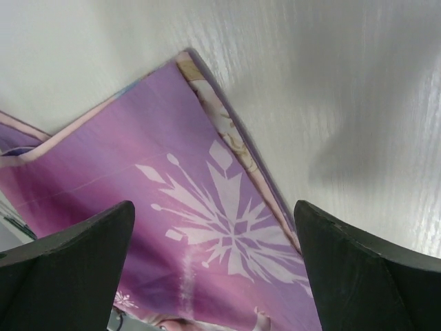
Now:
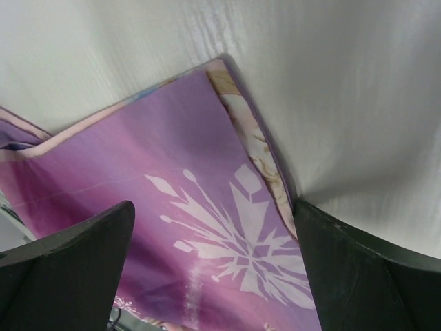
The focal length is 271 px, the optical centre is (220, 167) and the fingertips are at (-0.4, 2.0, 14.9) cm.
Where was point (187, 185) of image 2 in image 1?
[171, 169]
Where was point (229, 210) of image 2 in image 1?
[209, 189]
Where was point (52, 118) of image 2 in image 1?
[51, 120]
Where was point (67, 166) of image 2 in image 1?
[66, 164]
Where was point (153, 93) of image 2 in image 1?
[136, 86]
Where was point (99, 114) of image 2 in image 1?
[93, 110]
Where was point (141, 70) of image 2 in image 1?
[126, 67]
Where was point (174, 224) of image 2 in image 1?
[164, 212]
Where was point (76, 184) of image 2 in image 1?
[75, 181]
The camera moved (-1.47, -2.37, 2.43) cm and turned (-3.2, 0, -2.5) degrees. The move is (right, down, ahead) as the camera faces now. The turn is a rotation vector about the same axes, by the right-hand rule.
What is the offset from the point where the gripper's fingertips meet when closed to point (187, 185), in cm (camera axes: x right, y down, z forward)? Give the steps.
In image 1: (171, 169)
Lens distortion: small
Corrected for the turn = (171, 169) rotated by (3.2, 0, 2.5) degrees = (171, 152)
Parallax in y = 152 - 185 = -33 px
Pixels from centre = 152 - 167 = -15 px
Depth = (focal length · move down - pixels from centre · move ahead) / parallax = (271 · (-2.37) - (-15) · 2.43) / (-33) = (-642.27 - (-36.45)) / (-33) = -605.82 / (-33) = 18.4 cm
Right of the camera = (x - centre x) · depth / focal length = (187 - 220) · 18.4 / 271 = -2.2 cm
Down from the camera = (y - centre y) · depth / focal length = (185 - 167) · 18.4 / 271 = 1.2 cm
Offset = (right, down, depth) - fingertips = (-2.2, 1.2, 18.4) - (-0.4, 2.0, 14.9) = (-1.8, -0.8, 3.5) cm
Between the fingers? no
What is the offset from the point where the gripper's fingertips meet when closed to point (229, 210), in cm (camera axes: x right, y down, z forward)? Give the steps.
In image 1: (209, 189)
Lens distortion: small
Corrected for the turn = (209, 189) rotated by (3.2, 0, 2.5) degrees = (208, 173)
Parallax in y = 173 - 210 = -37 px
Pixels from centre = 173 - 167 = 6 px
Depth = (focal length · move down - pixels from centre · move ahead) / parallax = (271 · (-2.37) - 6 · 2.43) / (-37) = (-642.27 - 14.58) / (-37) = -656.85 / (-37) = 17.8 cm
Right of the camera = (x - centre x) · depth / focal length = (229 - 220) · 17.8 / 271 = 0.6 cm
Down from the camera = (y - centre y) · depth / focal length = (210 - 167) · 17.8 / 271 = 2.8 cm
Offset = (right, down, depth) - fingertips = (0.6, 2.8, 17.8) - (-0.4, 2.0, 14.9) = (1.0, 0.8, 2.9) cm
Between the fingers? no
